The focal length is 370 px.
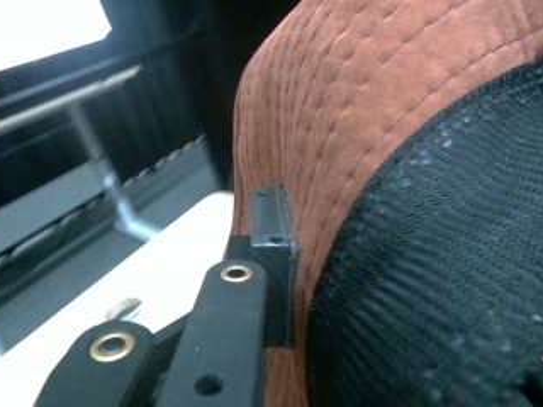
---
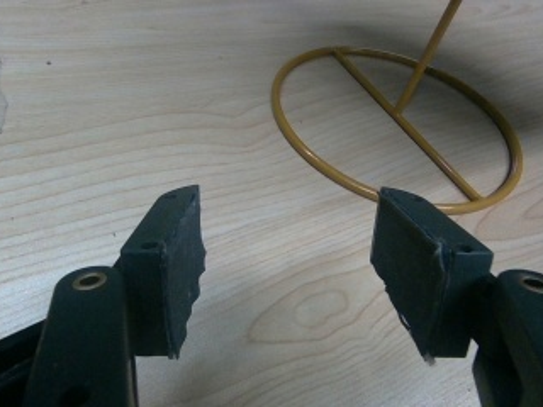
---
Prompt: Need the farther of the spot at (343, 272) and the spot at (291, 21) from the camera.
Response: spot at (291, 21)

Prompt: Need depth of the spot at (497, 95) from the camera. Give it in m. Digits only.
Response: 0.3

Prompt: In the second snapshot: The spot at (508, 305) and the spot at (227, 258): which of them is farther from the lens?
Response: spot at (227, 258)

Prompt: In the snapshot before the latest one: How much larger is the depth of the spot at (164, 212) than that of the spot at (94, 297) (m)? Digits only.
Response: 1.4

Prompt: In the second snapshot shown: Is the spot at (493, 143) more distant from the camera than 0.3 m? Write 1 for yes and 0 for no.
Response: 0

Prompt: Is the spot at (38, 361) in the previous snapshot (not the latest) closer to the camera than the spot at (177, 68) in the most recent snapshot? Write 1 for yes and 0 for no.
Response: 0

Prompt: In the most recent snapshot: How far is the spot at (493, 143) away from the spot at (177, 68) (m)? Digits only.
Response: 0.2

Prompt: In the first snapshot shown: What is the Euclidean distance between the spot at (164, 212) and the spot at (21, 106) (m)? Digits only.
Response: 0.9

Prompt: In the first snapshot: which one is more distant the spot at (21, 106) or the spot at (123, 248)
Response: spot at (123, 248)

